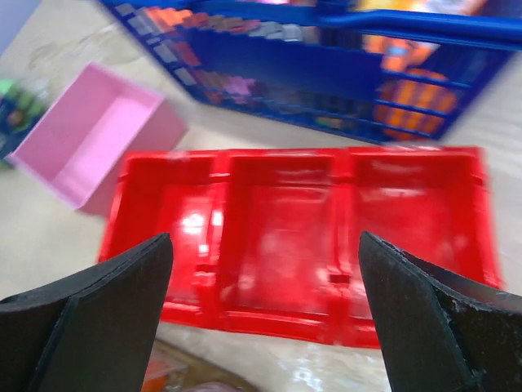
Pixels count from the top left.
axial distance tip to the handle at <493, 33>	10.0 centimeters
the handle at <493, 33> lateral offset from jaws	Right: 12.5 centimeters
